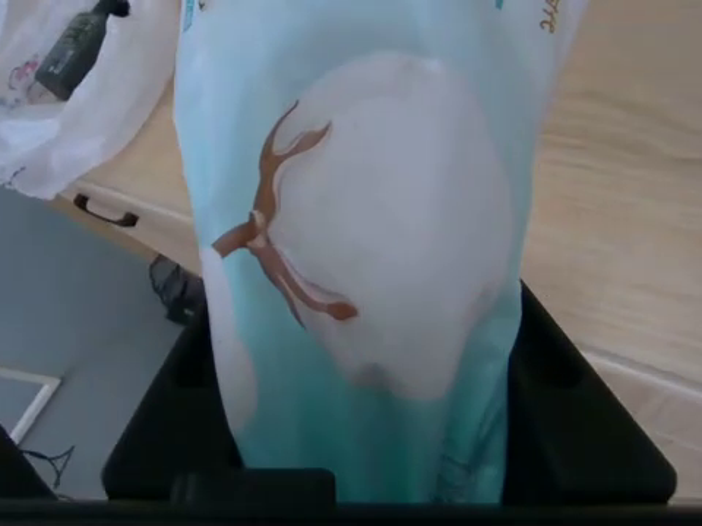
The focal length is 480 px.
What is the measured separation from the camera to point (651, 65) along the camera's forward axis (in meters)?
0.276

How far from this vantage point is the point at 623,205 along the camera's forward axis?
0.826ft

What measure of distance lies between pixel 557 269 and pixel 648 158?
0.076 metres

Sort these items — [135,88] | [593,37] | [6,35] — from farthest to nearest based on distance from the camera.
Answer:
[6,35]
[135,88]
[593,37]

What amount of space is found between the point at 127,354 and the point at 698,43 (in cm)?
174.2

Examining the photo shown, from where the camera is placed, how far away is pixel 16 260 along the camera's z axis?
217.1cm

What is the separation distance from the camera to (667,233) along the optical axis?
0.240 meters

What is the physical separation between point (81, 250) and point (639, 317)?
2202mm

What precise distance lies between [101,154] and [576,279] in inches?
16.49

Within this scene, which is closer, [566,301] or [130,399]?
[566,301]

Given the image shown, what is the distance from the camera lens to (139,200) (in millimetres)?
408

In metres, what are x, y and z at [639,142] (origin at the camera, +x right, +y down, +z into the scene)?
(0.154, -0.064, 0.261)

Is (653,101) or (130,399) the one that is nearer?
(653,101)

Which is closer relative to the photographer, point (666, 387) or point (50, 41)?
point (666, 387)

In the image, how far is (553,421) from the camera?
7.5 centimetres

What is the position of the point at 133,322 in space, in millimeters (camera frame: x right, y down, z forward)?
(-788, 216, 1698)

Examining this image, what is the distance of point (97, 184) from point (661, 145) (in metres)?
0.446

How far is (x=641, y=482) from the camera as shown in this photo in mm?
66

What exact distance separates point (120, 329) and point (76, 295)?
0.348 meters

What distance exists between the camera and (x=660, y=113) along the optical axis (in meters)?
0.263

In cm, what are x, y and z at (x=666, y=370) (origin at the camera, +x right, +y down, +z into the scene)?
(14.1, 4.8, 22.0)

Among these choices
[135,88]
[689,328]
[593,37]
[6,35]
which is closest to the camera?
[689,328]

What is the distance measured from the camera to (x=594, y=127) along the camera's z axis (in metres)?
0.274
